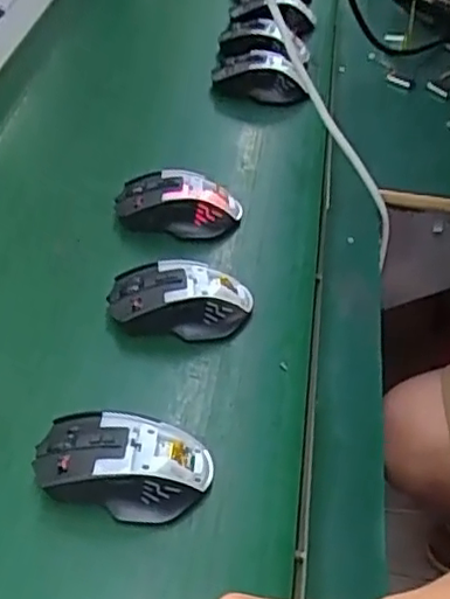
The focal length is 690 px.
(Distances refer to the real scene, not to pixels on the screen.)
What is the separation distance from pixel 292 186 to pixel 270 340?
0.217 metres

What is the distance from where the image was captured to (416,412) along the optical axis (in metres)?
0.793

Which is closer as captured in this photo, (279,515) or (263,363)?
(279,515)

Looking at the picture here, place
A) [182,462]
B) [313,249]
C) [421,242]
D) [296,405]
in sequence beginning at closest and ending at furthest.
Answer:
[182,462] → [296,405] → [313,249] → [421,242]

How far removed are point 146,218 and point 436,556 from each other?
87.6cm

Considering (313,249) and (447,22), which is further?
(447,22)

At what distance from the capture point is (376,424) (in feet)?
1.693

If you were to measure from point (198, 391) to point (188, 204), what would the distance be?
200 millimetres

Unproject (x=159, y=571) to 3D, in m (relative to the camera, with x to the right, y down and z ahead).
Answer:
(-0.041, 0.172, 0.418)

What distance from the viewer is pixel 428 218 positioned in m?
0.743

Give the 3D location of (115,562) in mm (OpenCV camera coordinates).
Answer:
(-70, 167, 420)

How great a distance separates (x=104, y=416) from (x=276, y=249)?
0.856ft

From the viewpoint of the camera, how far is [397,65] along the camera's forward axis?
2.951ft

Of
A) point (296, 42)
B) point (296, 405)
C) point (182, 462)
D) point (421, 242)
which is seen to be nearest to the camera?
point (182, 462)

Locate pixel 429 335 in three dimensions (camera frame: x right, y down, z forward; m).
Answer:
(0.284, 0.053, 0.980)

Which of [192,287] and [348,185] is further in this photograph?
[348,185]

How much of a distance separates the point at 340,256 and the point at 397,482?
0.309 metres

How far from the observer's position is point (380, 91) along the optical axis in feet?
2.908

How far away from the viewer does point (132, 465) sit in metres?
0.427

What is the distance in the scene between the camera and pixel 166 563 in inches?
16.67

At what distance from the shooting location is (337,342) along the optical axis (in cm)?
58.2

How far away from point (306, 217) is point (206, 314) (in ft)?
0.602

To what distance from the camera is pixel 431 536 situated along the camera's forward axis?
1.197m
